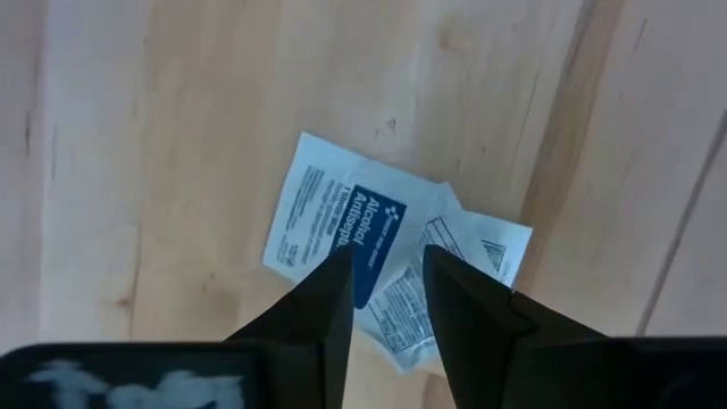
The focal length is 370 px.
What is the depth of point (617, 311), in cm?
11.3
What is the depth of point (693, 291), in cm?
10.8
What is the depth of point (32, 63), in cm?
13.6
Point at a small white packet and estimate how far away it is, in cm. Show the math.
Pixel: (354, 202)
Edges: (279, 199), (412, 251)
Apparent size = √((412 - 279)² + (251 - 199)²) = 143 px
Actual size ≈ 4.8 cm
Depth = focal length × actual size / apparent size = 370 × 4.8 / 143 = 12.4 cm
